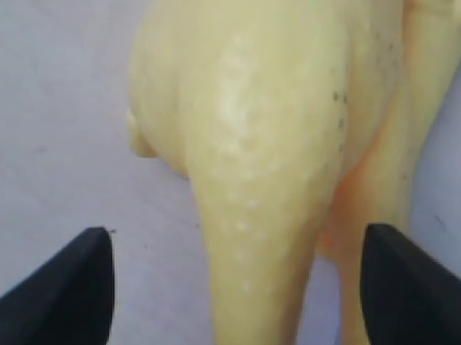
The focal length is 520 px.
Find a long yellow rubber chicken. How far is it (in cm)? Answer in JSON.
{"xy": [301, 39], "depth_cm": 10.7}
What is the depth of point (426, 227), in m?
0.220
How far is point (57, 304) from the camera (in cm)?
8.5
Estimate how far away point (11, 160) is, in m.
0.175
